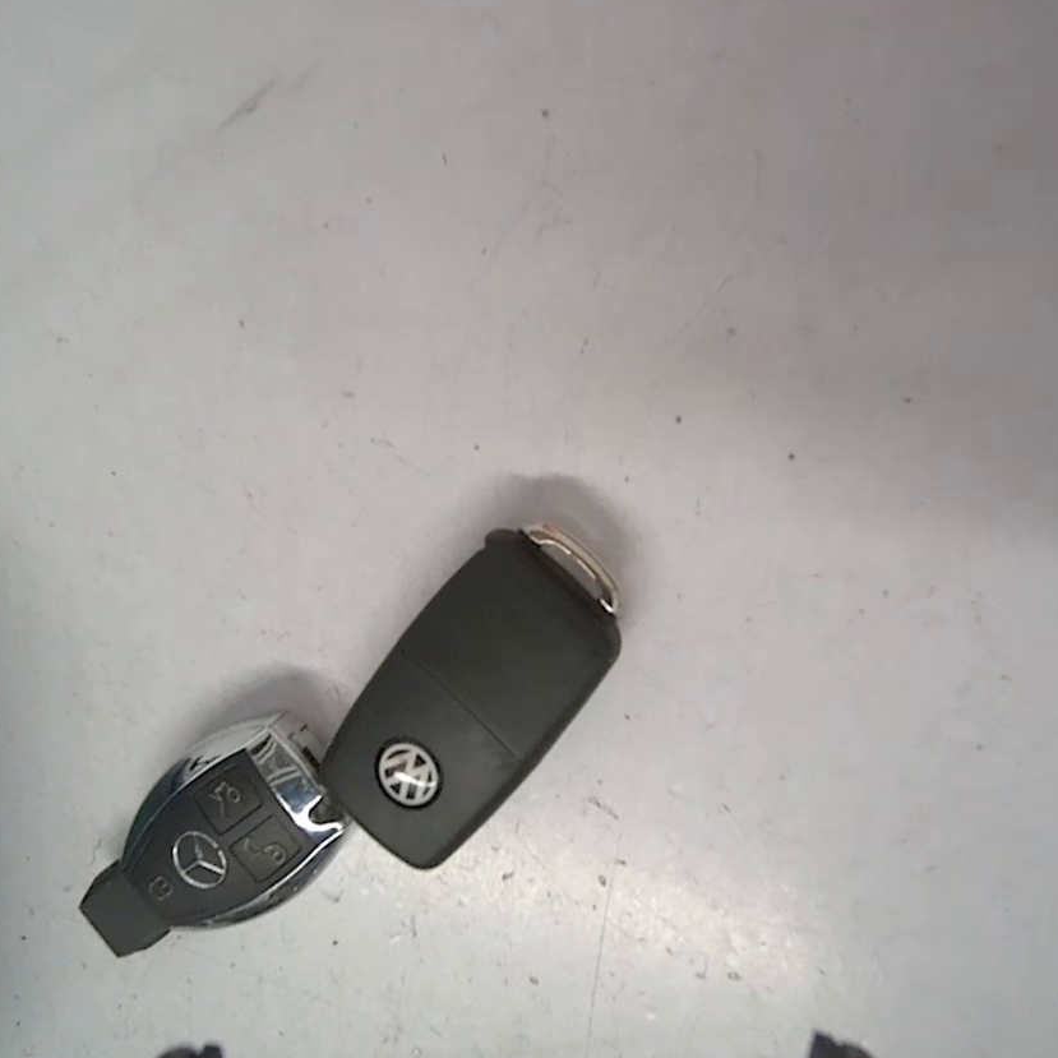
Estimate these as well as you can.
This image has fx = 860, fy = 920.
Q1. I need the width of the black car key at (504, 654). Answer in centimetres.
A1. It measures about 3.2 cm.

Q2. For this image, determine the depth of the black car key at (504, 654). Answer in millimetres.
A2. Approximately 154 mm.

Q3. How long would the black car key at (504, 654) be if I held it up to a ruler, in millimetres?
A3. 65 mm.

